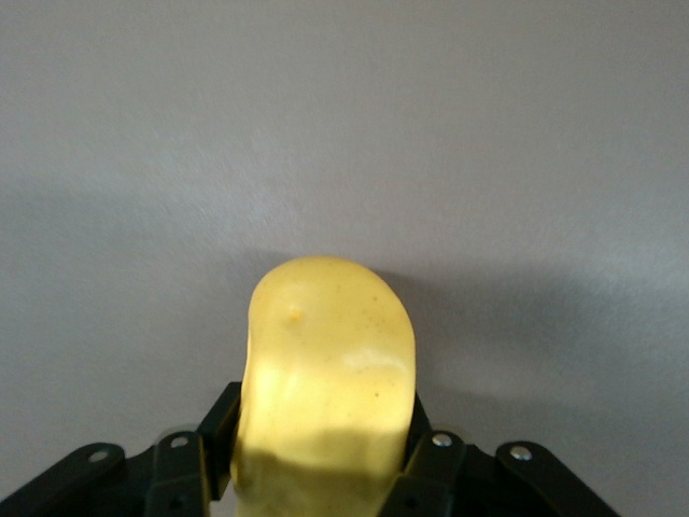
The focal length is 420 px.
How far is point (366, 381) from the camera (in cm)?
12.1
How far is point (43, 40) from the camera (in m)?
0.169
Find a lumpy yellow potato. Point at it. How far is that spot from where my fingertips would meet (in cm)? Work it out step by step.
Where the fingertips would meet: pixel (321, 420), depth ~ 16.4 cm
Lumpy yellow potato: pixel (328, 382), depth ~ 12.0 cm
Ahead = object depth - fingertip depth = 12.0 - 16.4 = -4.4 cm
Right of the fingertips ~ 0.5 cm
Down from the fingertips ~ -2.8 cm
Distance = sqrt(ahead**2 + right**2 + down**2) = sqrt((-4.4)**2 + 0.5**2 + (-2.8)**2) = 5.2 cm
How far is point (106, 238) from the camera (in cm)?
16.8
